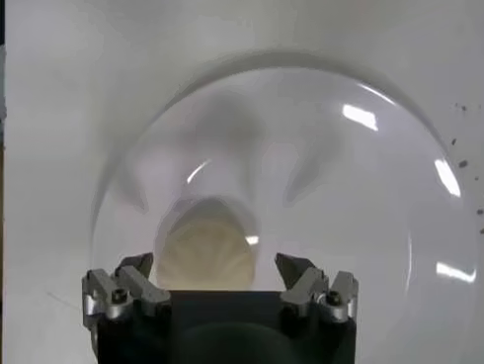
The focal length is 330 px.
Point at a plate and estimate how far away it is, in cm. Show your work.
Location: (289, 141)
Edges: (136, 142), (476, 263)
Size in pixels = √((476 − 136)² + (263 − 142)²) = 361 px
Physical size ≈ 30.4 cm
Distance = focal length × physical size / size in pixels = 330 × 30.4 / 361 = 27.8 cm
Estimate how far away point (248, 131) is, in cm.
26.5
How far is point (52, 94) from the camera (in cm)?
27.2
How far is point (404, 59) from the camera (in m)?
0.279
